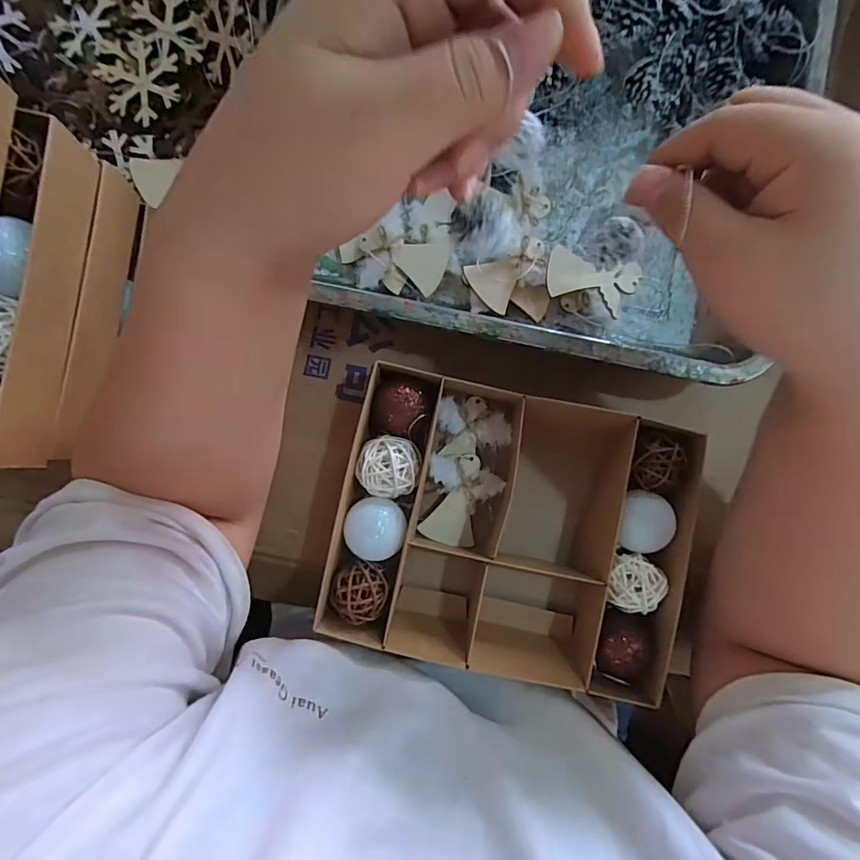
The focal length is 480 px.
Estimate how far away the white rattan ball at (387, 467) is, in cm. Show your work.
Endpoints: (355, 467), (419, 467)
Real size ≈ 4.1 cm
Size in the image = 419 − 355 = 64 px
Distance from the camera = focal length × real size ÷ size in the image = 480 × 4.1 ÷ 64 = 30.7 cm
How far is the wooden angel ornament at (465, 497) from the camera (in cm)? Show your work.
Endpoints: (479, 458), (429, 540)
Real size ≈ 6.3 cm
Size in the image = √((479 − 429)² + (540 − 458)²) = 96 px
Distance from the camera = focal length × real size ÷ size in the image = 480 × 6.3 ÷ 96 = 31.5 cm
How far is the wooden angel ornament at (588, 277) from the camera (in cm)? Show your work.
Endpoints: (546, 270), (634, 291)
Real size ≈ 5.9 cm
Size in the image = √((634 − 546)² + (291 − 270)²) = 90 px
Distance from the camera = focal length × real size ÷ size in the image = 480 × 5.9 ÷ 90 = 31.5 cm
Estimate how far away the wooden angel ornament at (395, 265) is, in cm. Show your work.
Endpoints: (337, 251), (448, 264)
Real size ≈ 7.4 cm
Size in the image = √((448 − 337)² + (264 − 251)²) = 112 px
Distance from the camera = focal length × real size ÷ size in the image = 480 × 7.4 ÷ 112 = 31.7 cm
